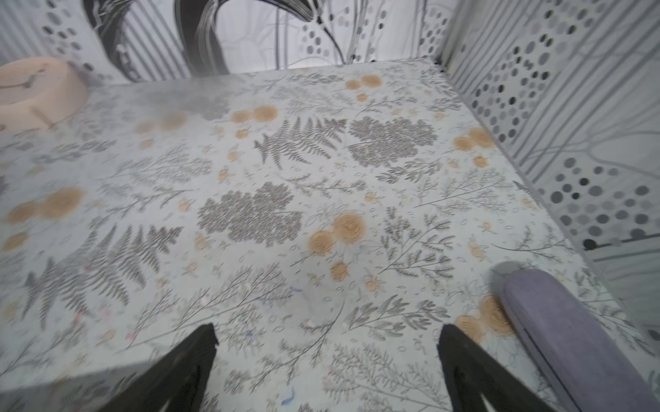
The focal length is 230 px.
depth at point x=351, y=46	19.5 inches
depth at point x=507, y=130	17.0 inches
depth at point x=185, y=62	17.5 inches
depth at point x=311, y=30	18.0 inches
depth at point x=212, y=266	10.3 inches
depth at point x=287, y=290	9.9 inches
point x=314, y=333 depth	9.2 inches
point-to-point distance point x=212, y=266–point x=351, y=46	19.0 inches
